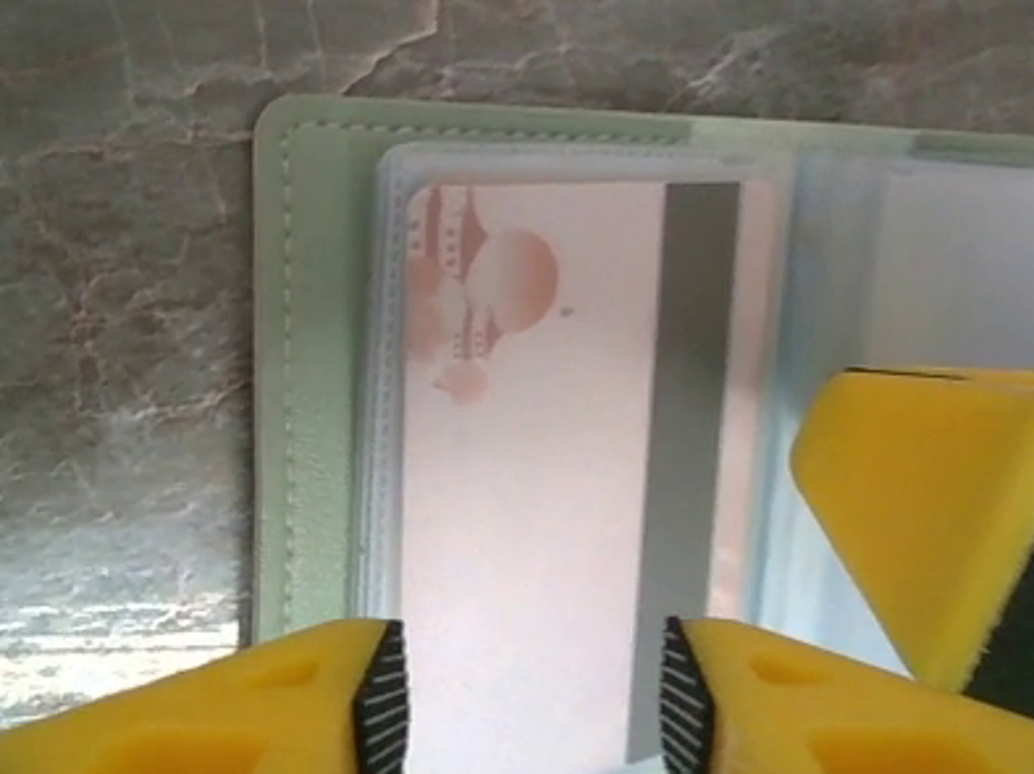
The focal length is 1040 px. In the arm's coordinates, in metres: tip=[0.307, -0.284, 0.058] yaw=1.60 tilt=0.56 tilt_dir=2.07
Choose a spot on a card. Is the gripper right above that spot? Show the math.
Card: pixel (547, 520)
Where the gripper would land: (374, 506)
Offset right in the picture ≈ 0.024 m
Offset up in the picture ≈ -0.007 m
Picture right, in the arm's axes = (cos(yaw), sin(yaw)) = (cos(1.60), sin(1.60)) = (-0.029, 1.000)
Picture up, in the arm's axes = (-sin(yaw), cos(yaw)) = (-1.000, -0.029)
Move = offset right * picture right + offset up * picture up = 0.024 * (-0.029, 1.000) + (-0.007) * (-1.000, -0.029) = (0.006, 0.024) m
New position = tip + move = (0.307, -0.284) + (0.006, 0.024) = (0.313, -0.260) m
Distance to move = sqrt(0.006^2 + 0.024^2) = 0.025 m
Lined up (within 0.02 m)? 0.025 >= 0.02, so no
